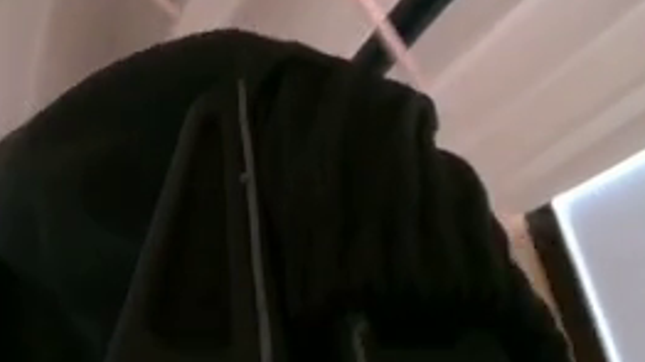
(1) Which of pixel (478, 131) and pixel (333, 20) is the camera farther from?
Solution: pixel (478, 131)
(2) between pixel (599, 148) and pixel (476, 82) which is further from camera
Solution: pixel (599, 148)
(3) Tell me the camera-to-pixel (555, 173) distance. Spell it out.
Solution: one hundred fifty-nine centimetres
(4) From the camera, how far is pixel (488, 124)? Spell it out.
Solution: one hundred twenty-eight centimetres
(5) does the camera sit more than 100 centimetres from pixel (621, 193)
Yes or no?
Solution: yes
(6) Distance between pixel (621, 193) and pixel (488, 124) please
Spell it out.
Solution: forty-five centimetres
